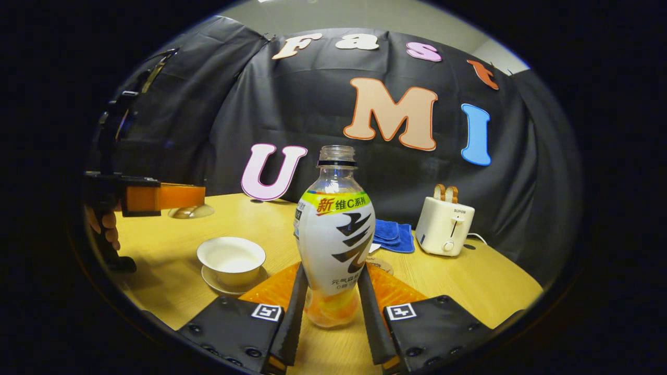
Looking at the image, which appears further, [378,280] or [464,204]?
[464,204]

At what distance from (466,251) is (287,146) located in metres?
0.85

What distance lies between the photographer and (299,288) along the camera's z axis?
3.87 inches

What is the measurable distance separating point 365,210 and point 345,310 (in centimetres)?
11.9

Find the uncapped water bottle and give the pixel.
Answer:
[335, 235]

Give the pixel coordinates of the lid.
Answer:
[192, 211]

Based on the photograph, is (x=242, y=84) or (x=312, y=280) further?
(x=242, y=84)

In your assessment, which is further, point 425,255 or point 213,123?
point 213,123

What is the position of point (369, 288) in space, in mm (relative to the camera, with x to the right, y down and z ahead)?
(25, 76, 95)

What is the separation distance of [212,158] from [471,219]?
1083 millimetres

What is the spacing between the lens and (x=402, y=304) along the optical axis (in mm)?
67

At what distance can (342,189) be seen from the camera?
108 millimetres

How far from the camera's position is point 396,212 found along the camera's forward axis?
608 millimetres

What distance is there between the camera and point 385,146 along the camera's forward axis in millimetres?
587

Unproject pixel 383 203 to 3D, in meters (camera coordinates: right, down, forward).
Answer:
(0.194, 0.054, 0.622)

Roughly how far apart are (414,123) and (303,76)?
1.941 ft

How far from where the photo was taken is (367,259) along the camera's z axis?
0.33 m

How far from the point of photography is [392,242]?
0.41 metres

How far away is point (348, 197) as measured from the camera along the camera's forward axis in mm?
105

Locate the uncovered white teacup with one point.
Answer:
(232, 259)
